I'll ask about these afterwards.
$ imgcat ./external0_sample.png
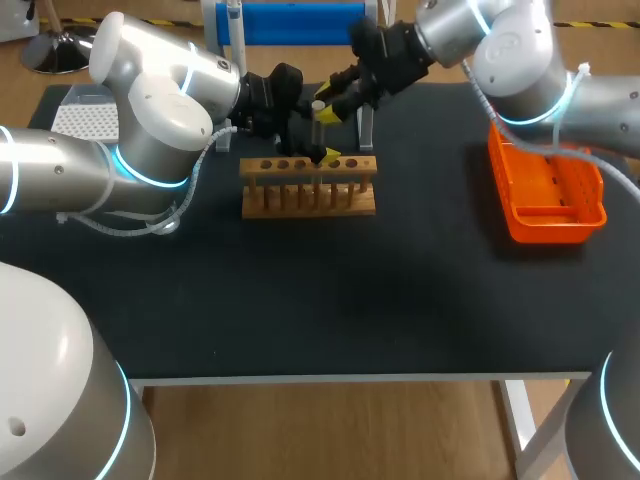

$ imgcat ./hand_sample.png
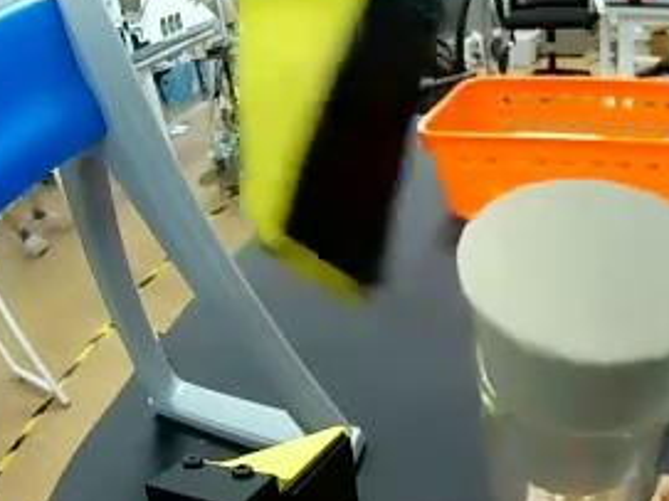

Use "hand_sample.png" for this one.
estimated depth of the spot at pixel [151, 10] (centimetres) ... 320
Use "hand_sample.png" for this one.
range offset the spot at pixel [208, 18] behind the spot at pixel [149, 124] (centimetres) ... 311
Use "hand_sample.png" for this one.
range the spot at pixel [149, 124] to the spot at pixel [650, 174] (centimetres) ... 33
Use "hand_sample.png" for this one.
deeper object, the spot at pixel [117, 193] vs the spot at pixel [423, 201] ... spot at pixel [117, 193]
